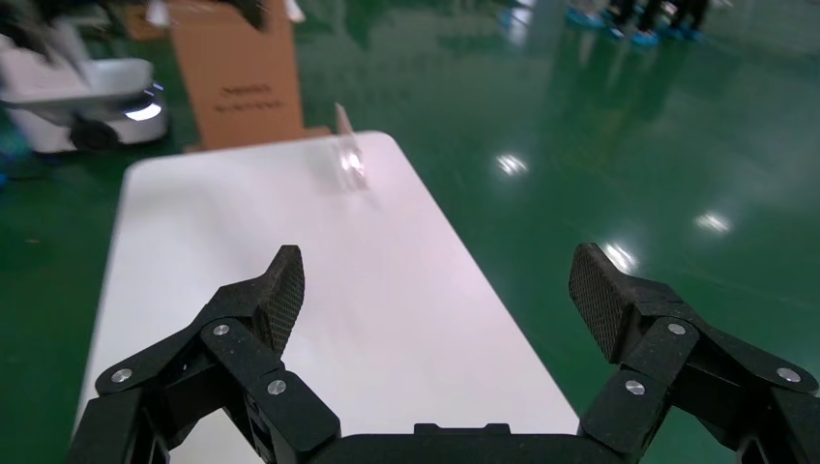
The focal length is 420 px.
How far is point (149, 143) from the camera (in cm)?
138.6
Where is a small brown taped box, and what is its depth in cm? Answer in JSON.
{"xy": [234, 58], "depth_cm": 105.6}
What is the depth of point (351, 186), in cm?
79.1
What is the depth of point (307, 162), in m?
0.823
